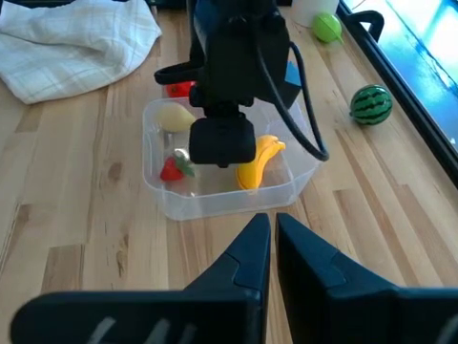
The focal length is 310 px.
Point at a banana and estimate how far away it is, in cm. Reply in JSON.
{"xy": [250, 171], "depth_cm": 40.0}
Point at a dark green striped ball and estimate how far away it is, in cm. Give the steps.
Position in the image: (370, 101)
Endpoints: (350, 105), (391, 105)
Size in the image = 391 − 350 = 41 px
Physical size ≈ 6.0 cm
Depth = focal length × physical size ÷ size in the image = 310 × 6.0 ÷ 41 = 45.4 cm
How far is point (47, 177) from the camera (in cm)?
40.8
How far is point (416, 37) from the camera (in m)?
2.825
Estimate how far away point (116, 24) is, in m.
0.564
